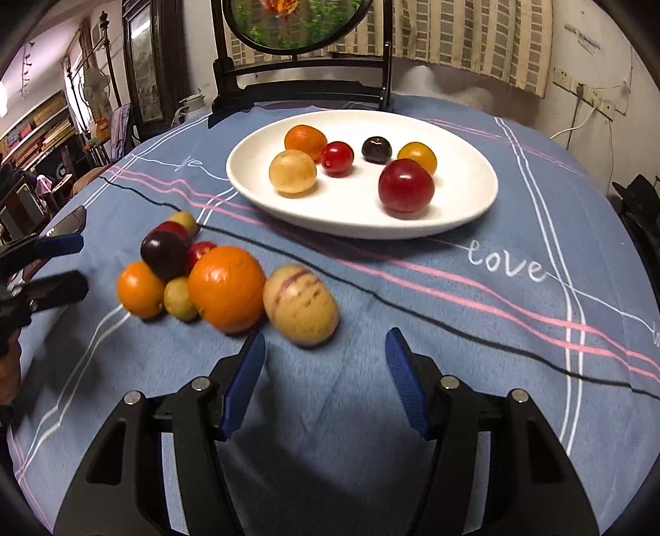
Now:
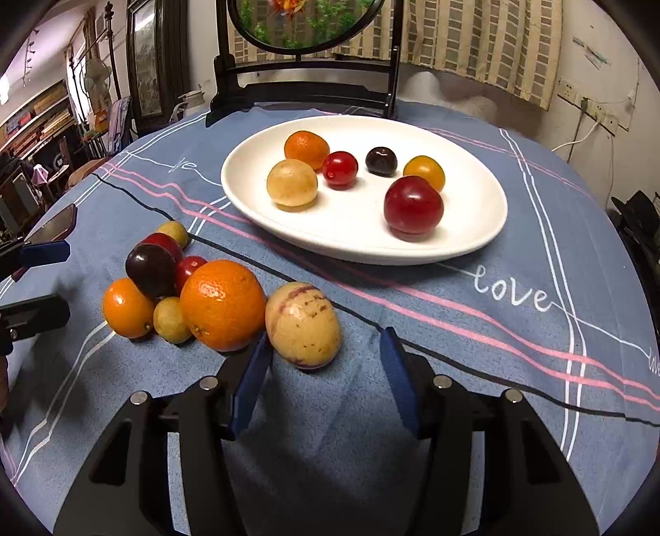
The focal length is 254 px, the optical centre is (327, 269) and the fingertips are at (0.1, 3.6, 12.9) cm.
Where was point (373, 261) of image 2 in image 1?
[369, 236]
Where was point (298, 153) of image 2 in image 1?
[297, 144]
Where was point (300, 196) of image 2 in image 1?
[300, 183]
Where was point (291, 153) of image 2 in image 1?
[290, 145]
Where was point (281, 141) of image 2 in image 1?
[282, 135]
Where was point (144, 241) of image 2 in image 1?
[157, 228]
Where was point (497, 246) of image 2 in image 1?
[490, 222]
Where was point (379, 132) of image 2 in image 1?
[374, 124]
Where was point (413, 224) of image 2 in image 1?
[406, 203]
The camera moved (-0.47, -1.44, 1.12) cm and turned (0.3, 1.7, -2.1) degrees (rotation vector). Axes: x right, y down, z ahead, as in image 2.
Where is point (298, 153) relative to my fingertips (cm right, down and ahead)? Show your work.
Match in image 1: (297, 144)
Lens distortion: small
With the camera's turn undone = (297, 144) rotated by (-0.3, -1.7, 2.1) degrees = (294, 144)
Shift in y = 144 - 153 = -9 px, too small to triangulate
Depth: about 21.3 cm
Right of the camera: about -2.6 cm
Down from the camera: about -10.5 cm
Offset = (right, down, depth) - fingertips = (-2.6, -10.5, 21.3) - (0.1, 3.6, 12.9) = (-2.7, -14.1, 8.4) cm
Is that point where the fingertips would close? no
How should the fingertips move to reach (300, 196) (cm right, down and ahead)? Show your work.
Match in image 1: (300, 183)
Lens distortion: too large to triangulate
Depth: about 17.8 cm
Right of the camera = (x - centre x) * depth / focal length = (300 - 327) * 17.8 / 254 = -1.9 cm
Down from the camera = (y - centre y) * depth / focal length = (196 - 269) * 17.8 / 254 = -5.1 cm
Offset = (right, down, depth) - fingertips = (-1.9, -5.1, 17.8) - (0.1, 3.6, 12.9) = (-2.0, -8.7, 4.9) cm
Is that point where the fingertips would close? no
